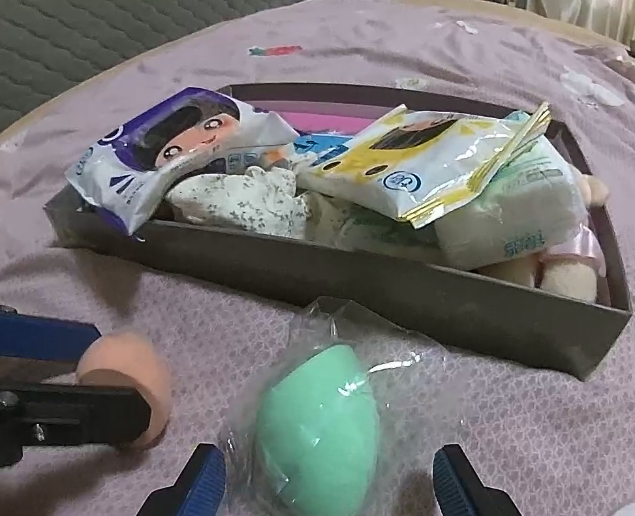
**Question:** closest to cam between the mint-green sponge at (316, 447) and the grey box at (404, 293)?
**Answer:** The mint-green sponge.

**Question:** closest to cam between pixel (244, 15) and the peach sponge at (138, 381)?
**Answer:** The peach sponge at (138, 381).

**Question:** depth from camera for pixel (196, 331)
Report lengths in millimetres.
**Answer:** 167 millimetres.

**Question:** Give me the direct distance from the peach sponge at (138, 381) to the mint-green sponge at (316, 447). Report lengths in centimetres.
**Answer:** 6.7 centimetres.

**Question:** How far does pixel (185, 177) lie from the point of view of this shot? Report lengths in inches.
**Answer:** 6.6 inches.

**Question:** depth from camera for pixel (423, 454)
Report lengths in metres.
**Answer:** 0.120 metres.

